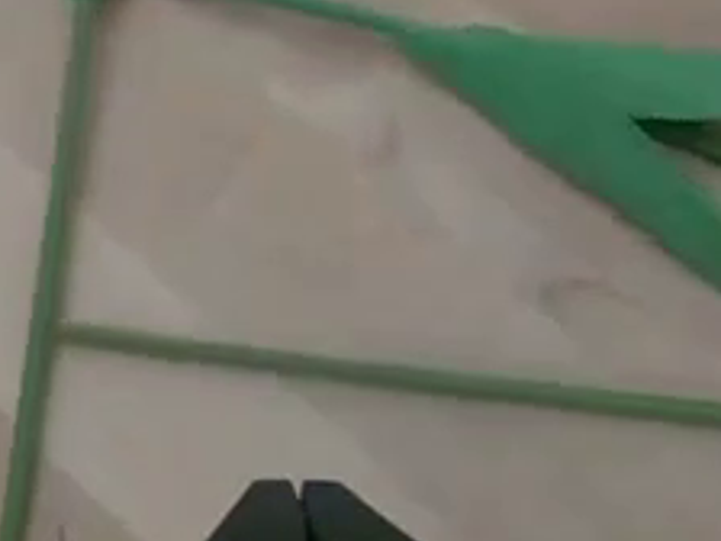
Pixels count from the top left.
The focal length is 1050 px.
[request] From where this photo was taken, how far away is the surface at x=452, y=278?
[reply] Somewhere near 0.228m.
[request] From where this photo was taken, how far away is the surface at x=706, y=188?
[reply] Somewhere near 0.227m.
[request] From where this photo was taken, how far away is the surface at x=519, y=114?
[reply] Somewhere near 0.231m.
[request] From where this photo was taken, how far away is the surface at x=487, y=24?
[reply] Somewhere near 0.241m.
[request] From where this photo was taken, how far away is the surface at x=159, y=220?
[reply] Somewhere near 0.233m.
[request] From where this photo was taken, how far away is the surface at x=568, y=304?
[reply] Somewhere near 0.226m.
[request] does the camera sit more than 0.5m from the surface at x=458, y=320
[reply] No.
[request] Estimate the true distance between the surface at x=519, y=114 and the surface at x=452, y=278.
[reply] My estimate is 0.038m.
